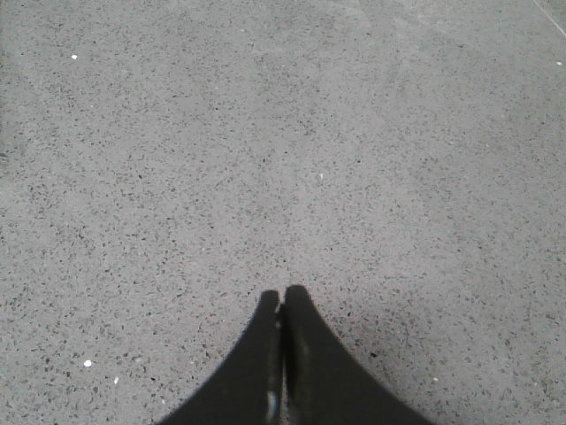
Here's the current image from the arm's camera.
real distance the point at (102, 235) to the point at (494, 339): 26.8 centimetres
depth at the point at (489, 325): 29.2 centimetres
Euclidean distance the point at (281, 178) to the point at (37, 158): 18.0 centimetres
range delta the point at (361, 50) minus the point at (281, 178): 9.3 centimetres
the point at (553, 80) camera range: 43.6 centimetres
